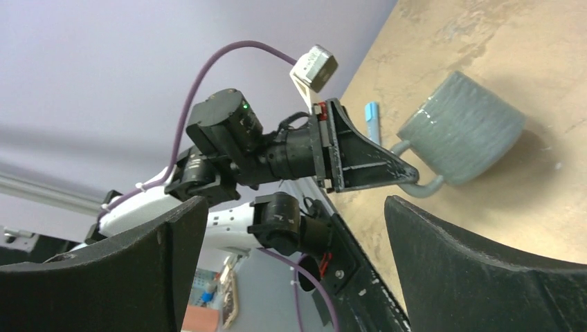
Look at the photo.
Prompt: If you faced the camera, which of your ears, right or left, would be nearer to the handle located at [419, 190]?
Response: Left

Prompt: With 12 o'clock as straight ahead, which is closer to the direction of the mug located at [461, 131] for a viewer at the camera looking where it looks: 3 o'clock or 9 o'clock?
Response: 3 o'clock

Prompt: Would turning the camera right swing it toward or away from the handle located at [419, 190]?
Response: Toward

